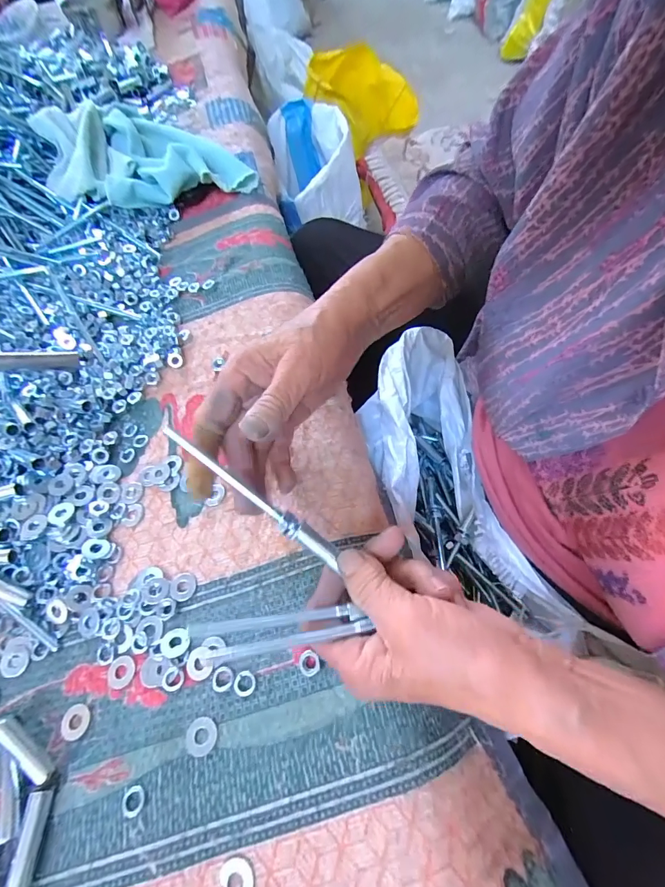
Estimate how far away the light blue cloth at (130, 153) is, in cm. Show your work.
Edges: (56, 159), (257, 175)
True size ≈ 26.5 cm
Size in the image = √((257 − 56)² + (175 − 159)²) = 202 px
Focal length ≈ 400 px
Distance from the camera = focal length × true size / size in the image = 400 × 26.5 / 202 = 52.5 cm
